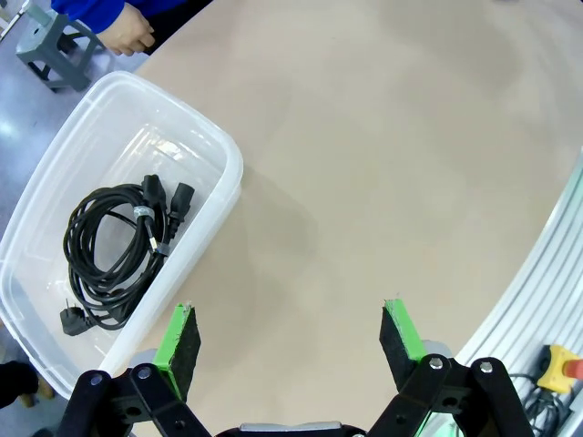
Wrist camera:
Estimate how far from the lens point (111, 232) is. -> About 387 millimetres.
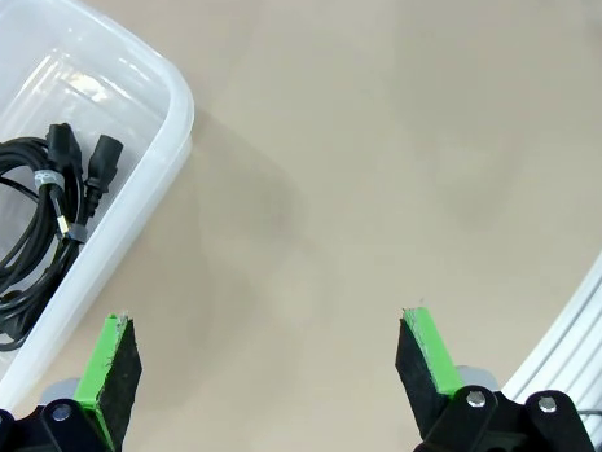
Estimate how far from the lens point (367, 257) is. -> About 371 millimetres.
